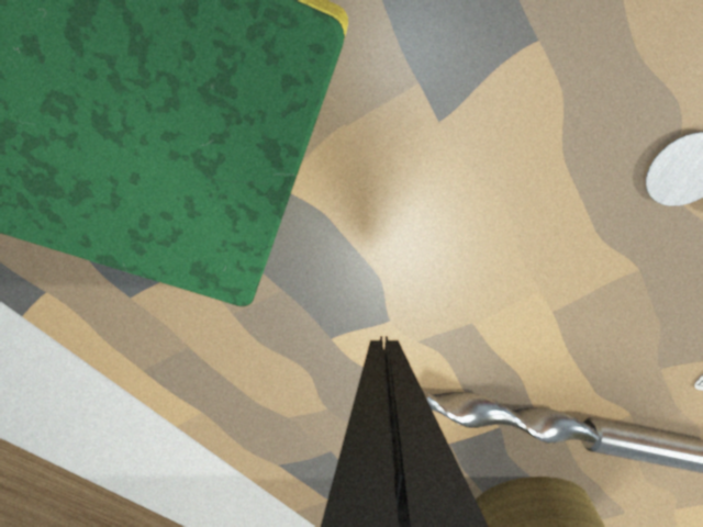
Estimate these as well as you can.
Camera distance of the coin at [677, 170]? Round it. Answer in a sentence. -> The camera is 5 inches from the coin at [677, 170].
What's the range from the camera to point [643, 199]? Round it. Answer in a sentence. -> It's 5 inches away.
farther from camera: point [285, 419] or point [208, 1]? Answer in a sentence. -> That would be point [285, 419].
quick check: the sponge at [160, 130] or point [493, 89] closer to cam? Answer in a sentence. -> The nearer one is the sponge at [160, 130].
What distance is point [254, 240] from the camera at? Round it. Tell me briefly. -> Estimated at 4 inches.
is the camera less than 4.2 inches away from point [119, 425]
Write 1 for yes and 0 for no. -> 0
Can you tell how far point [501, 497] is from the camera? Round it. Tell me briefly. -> Roughly 8 inches.
